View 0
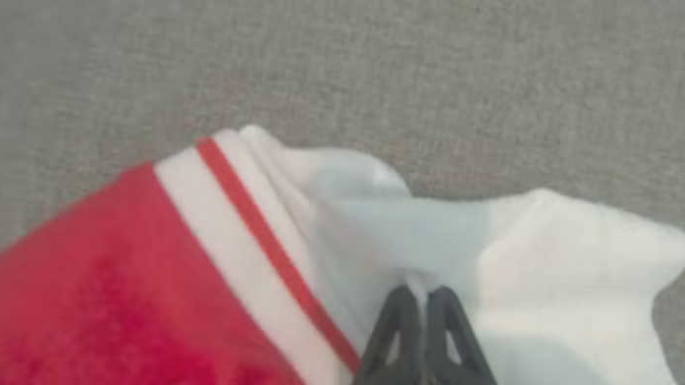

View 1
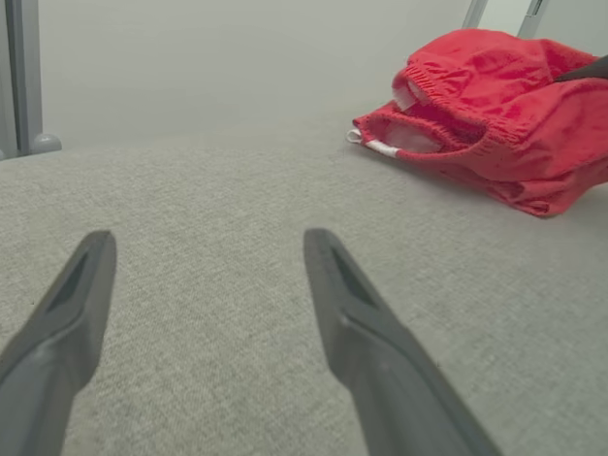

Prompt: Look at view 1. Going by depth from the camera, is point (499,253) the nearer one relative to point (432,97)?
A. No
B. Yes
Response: B

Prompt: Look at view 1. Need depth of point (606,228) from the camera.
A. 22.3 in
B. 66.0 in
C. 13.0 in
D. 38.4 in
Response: C

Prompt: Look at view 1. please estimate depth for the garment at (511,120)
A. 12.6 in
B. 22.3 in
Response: A

